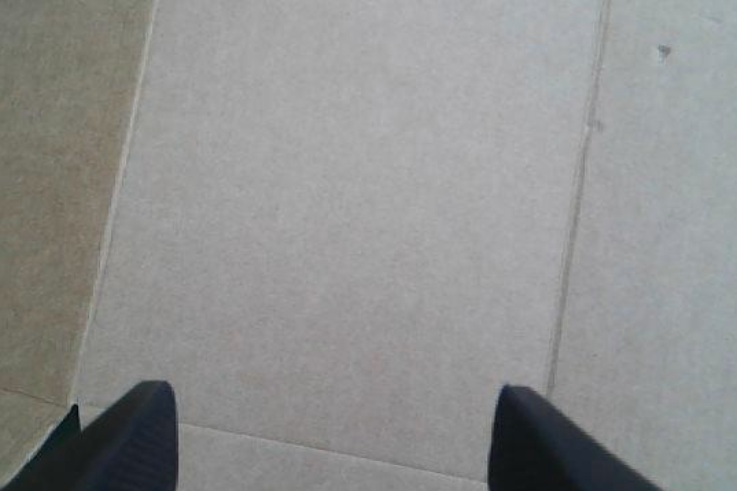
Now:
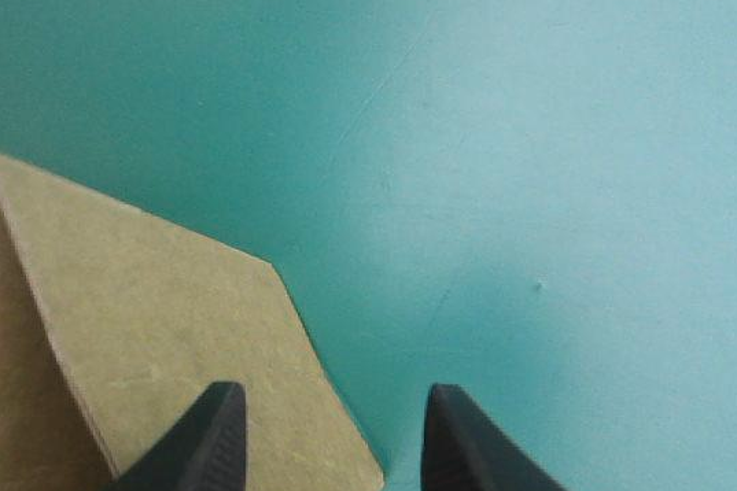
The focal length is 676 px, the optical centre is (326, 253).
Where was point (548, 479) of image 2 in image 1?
on the gripper
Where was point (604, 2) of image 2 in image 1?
out of view
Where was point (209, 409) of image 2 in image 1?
on the gripper
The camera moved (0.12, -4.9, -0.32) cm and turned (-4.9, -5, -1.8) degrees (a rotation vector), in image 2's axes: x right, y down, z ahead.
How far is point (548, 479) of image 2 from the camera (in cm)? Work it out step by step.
In image 1: it moves with the camera, so can't triangulate
Depth: about 8.8 cm
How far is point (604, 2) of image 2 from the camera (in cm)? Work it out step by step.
In image 1: out of view, so can't triangulate
Depth: about 27.1 cm
